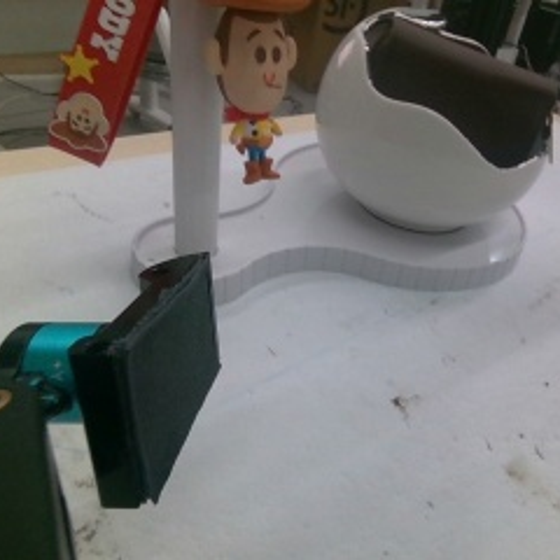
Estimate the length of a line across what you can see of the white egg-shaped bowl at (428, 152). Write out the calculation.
True size ~ 12.0 cm
Edges: (324, 75), (497, 214)
Apparent size = sqrt((497 - 324)**2 + (214 - 75)**2) = 222 px
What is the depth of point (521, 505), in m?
0.180
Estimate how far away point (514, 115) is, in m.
0.253
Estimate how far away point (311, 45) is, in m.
2.494
